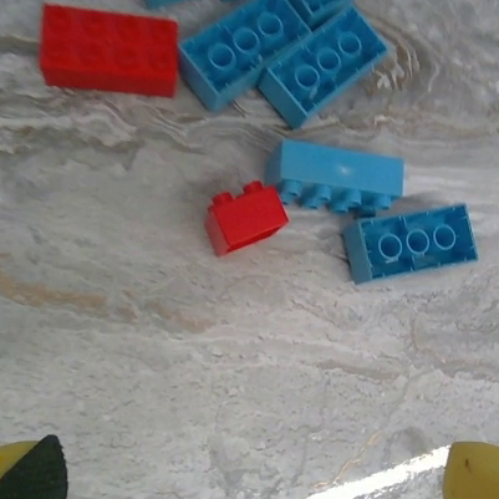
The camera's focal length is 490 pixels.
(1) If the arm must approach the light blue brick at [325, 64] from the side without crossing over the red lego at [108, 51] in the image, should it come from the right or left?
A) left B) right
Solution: B
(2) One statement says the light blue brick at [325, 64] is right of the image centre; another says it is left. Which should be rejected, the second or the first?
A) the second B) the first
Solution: A
